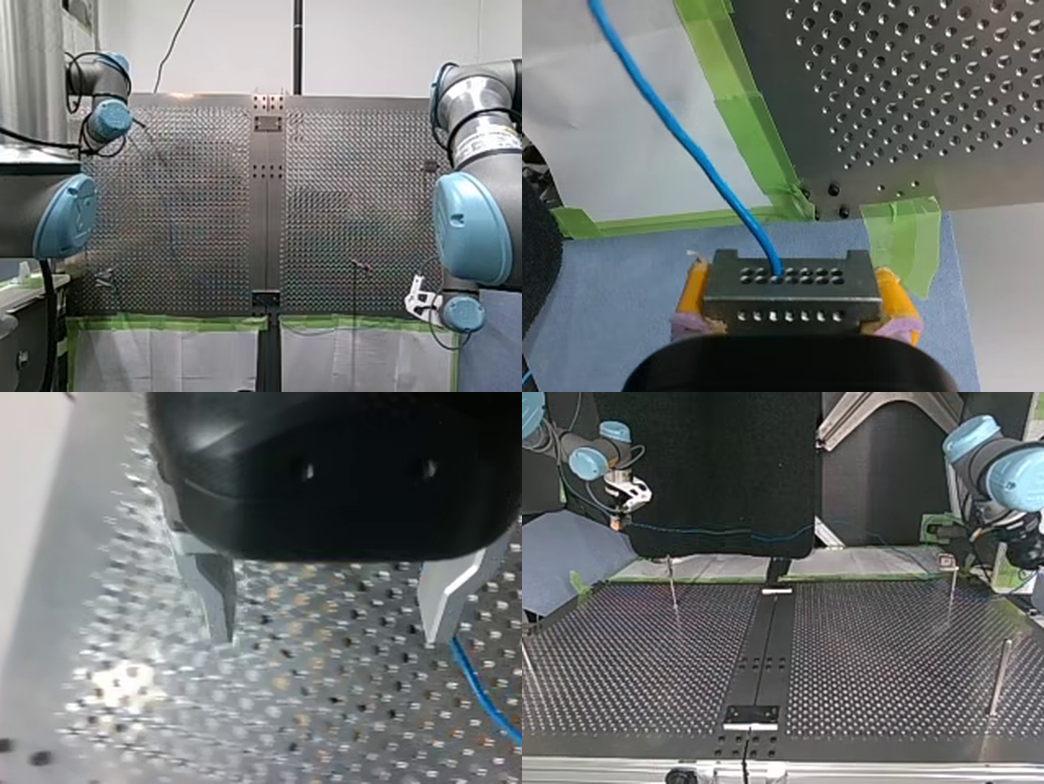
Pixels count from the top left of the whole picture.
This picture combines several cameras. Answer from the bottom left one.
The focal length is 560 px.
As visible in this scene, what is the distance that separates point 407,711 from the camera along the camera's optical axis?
36.8 centimetres

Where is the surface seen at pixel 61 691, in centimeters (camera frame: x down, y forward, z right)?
(7.3, 39.6, -14.0)

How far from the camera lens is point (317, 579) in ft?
1.26

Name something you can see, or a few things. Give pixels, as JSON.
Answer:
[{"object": "cable", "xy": [513, 731]}]

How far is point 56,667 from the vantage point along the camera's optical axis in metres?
0.40

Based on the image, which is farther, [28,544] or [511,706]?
[28,544]

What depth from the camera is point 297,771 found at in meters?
0.37

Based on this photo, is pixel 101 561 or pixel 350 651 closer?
pixel 350 651

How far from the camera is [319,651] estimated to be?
379mm

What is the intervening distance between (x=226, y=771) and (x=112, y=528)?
188 mm

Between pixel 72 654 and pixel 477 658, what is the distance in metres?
0.28

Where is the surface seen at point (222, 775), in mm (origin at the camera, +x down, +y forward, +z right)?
(129, 378, -26)

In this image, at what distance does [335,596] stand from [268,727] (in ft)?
0.33

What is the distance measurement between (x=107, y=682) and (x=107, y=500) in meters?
0.13

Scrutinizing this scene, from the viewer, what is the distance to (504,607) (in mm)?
370

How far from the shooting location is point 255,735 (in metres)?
0.38

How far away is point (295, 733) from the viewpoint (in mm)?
375
